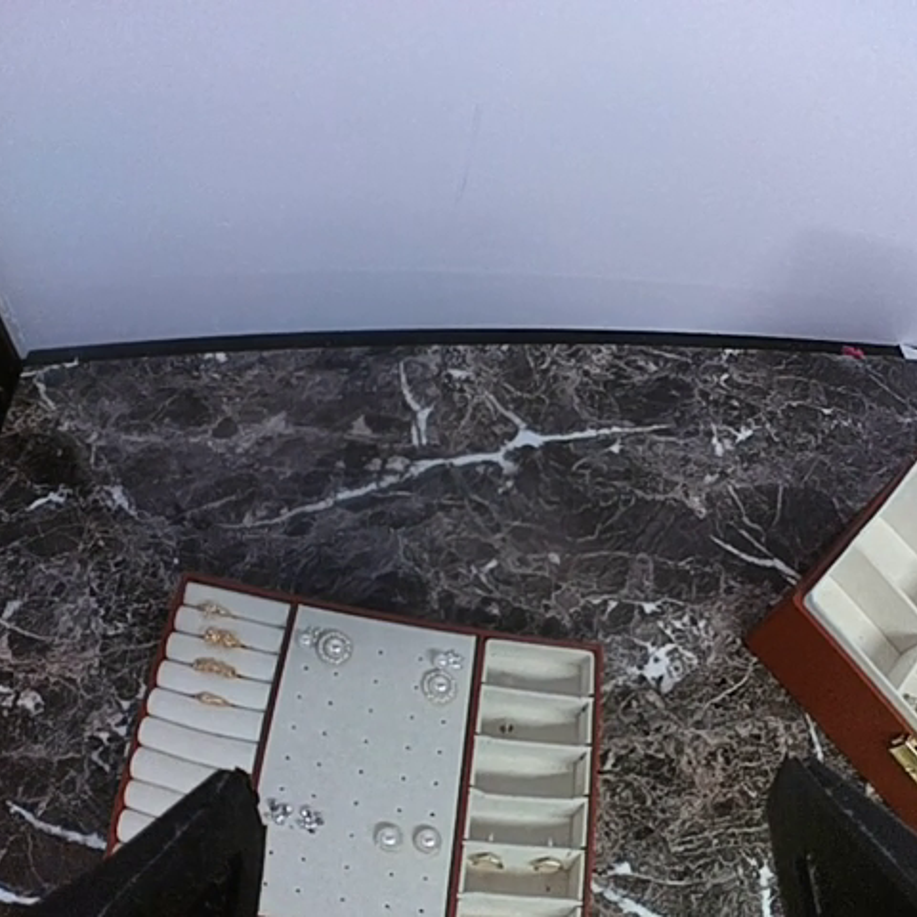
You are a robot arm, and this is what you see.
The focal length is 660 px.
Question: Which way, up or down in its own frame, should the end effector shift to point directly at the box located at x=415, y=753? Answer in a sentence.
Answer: Move the gripper down.

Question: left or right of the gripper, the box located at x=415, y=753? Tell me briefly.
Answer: Easy: left.

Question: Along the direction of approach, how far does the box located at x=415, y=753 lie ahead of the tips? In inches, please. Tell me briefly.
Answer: Something like 5 inches.

